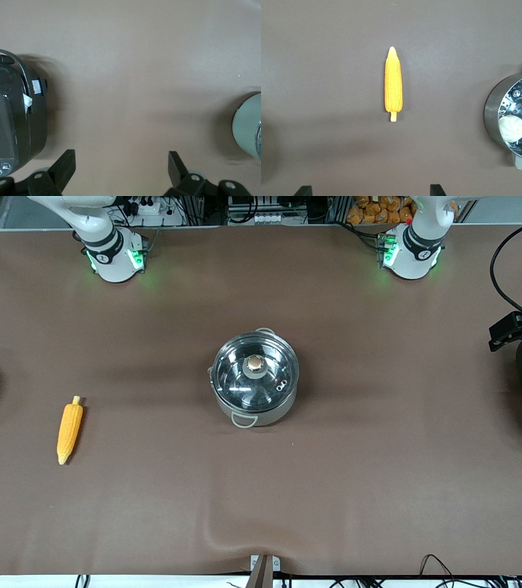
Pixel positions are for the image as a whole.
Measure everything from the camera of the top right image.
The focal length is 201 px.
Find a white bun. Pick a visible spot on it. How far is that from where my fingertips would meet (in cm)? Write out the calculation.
Where the fingertips would meet: at (371, 187), depth ≈ 16.4 cm
White bun: at (509, 130), depth ≈ 55.4 cm
Forward = object depth − fingertip depth = 55.4 − 16.4 = 39.0 cm
Right of the fingertips ≈ 35.7 cm
Down from the fingertips ≈ -1.7 cm
Total distance = √(forward² + right² + down²) = √(39.0² + 35.7² + (-1.7)²) = 52.9 cm
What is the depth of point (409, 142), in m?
0.614
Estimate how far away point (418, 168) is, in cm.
62.6
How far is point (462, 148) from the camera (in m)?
0.613
